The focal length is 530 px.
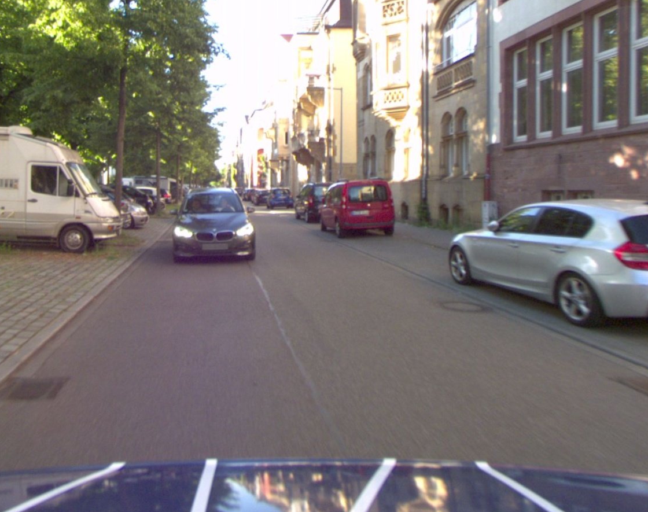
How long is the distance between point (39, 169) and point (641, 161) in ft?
39.3

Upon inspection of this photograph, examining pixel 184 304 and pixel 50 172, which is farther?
pixel 50 172

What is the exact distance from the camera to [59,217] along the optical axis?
36.1 ft

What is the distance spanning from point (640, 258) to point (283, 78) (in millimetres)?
46422

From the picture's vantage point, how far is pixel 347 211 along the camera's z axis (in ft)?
54.8

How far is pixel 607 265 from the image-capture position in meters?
6.36

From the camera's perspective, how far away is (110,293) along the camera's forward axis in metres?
8.35

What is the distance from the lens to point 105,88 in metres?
13.7

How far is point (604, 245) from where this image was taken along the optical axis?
6482 mm

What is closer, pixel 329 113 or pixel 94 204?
pixel 94 204

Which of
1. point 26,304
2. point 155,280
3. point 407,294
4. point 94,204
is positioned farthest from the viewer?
point 94,204

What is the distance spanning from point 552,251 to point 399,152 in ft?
51.1

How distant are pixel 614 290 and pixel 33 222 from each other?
34.7ft

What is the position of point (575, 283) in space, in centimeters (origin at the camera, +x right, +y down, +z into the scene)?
(266, 26, 666)

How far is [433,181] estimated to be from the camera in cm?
1927

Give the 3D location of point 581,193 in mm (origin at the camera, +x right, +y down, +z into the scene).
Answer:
(5174, -1393, 12423)

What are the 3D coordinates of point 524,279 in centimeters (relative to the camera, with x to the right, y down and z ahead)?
(242, 25, 752)

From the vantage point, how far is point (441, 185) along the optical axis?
1864 centimetres

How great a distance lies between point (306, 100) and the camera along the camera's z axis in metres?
37.3

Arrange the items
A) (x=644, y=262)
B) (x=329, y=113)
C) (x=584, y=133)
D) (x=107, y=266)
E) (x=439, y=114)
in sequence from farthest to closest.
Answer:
(x=329, y=113) > (x=439, y=114) > (x=584, y=133) > (x=107, y=266) > (x=644, y=262)

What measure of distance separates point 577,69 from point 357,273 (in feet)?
22.2

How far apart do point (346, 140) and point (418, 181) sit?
1526 centimetres

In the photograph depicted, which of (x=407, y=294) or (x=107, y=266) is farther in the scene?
(x=107, y=266)
